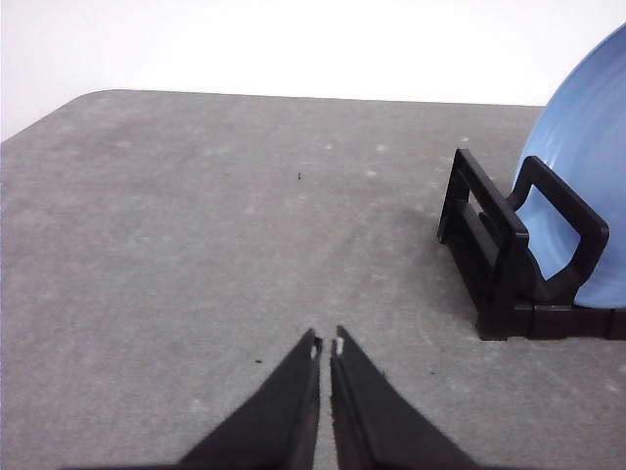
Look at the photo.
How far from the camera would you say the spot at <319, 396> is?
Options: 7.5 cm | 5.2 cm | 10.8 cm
10.8 cm
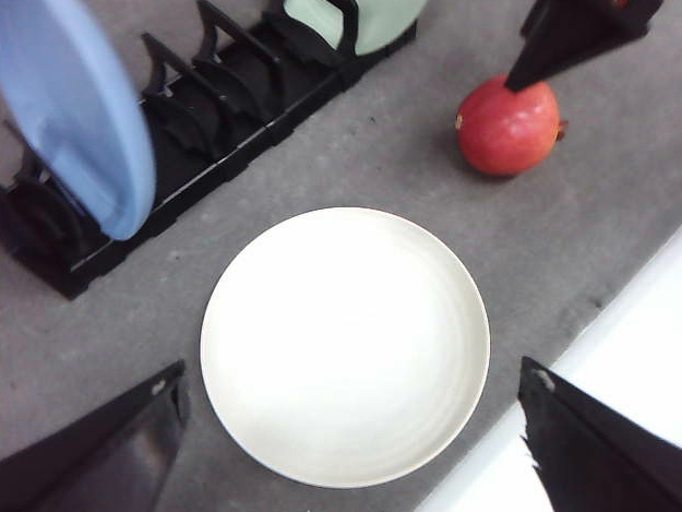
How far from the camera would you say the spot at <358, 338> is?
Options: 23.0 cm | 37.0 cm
37.0 cm
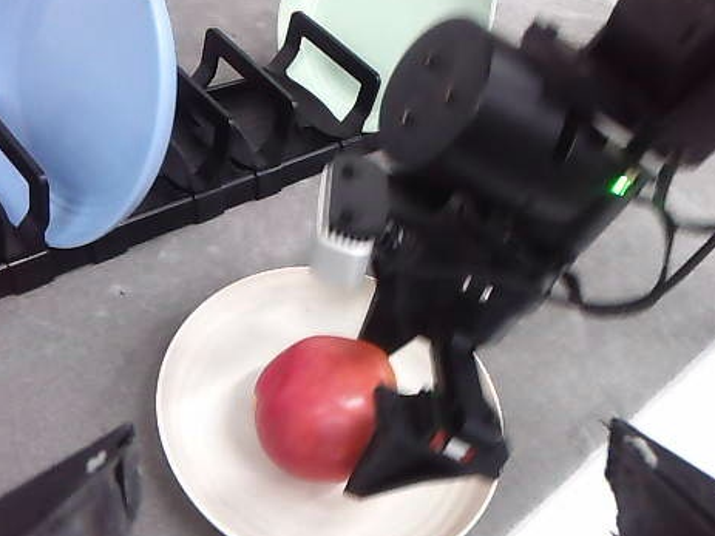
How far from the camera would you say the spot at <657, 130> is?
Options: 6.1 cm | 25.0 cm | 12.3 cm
25.0 cm
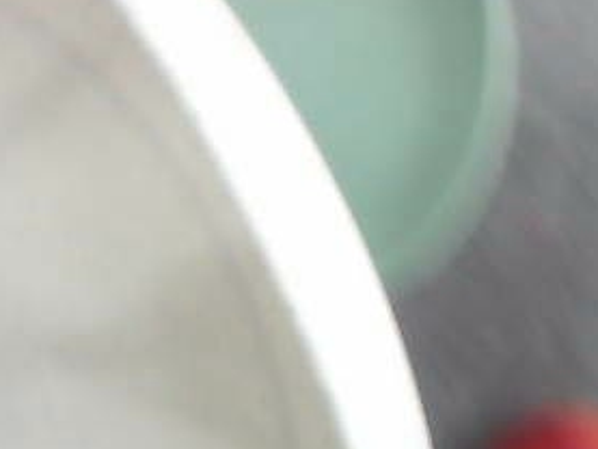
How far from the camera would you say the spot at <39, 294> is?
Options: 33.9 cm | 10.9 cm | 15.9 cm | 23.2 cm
15.9 cm
